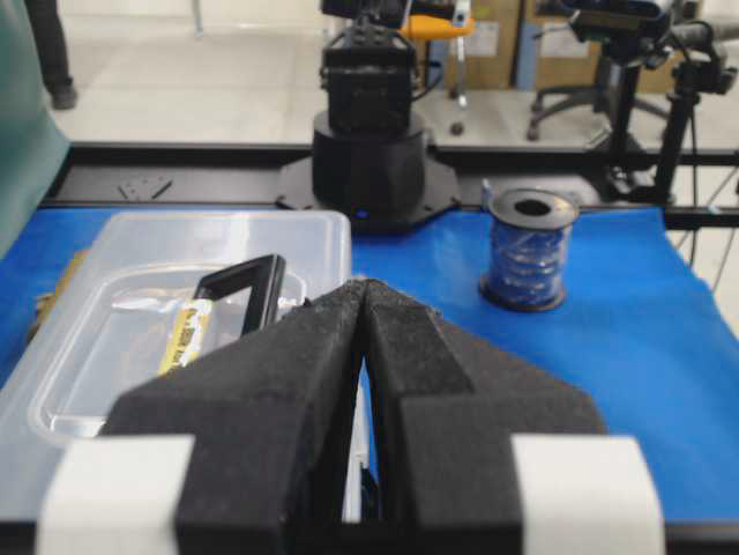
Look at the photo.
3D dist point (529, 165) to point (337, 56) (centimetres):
33.6
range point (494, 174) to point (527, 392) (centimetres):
88.1
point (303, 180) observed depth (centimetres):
87.7
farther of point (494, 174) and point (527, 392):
point (494, 174)
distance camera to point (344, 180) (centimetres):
79.6
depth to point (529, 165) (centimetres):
94.7
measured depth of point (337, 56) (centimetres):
72.6
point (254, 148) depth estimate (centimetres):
94.1
